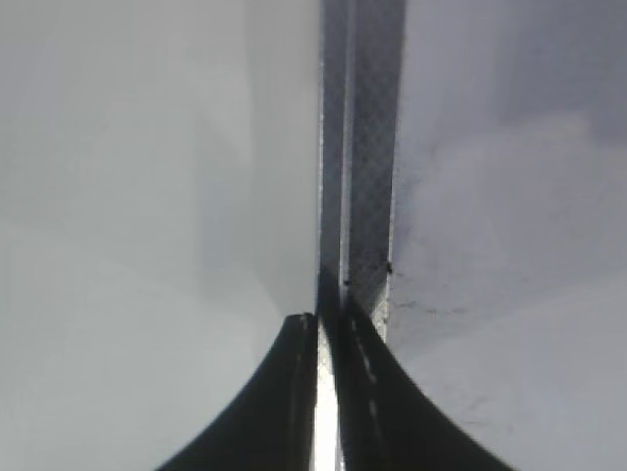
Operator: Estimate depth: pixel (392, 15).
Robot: Roughly 97 millimeters from the viewpoint.
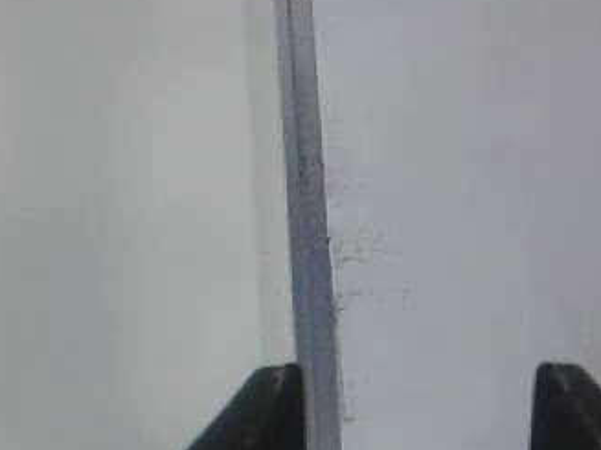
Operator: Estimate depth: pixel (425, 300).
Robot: Roughly 384 millimeters from the viewpoint.
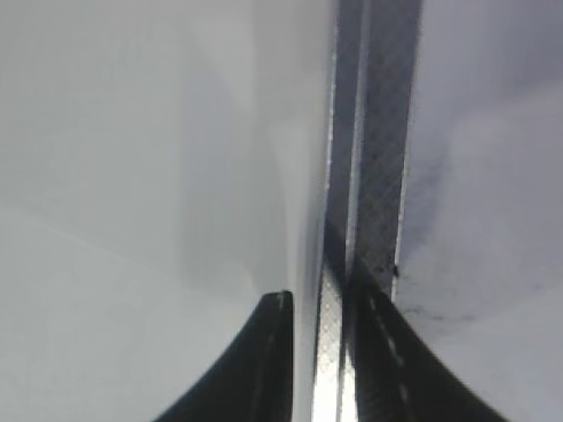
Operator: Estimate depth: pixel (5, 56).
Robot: Roughly 109 millimeters from the viewpoint.
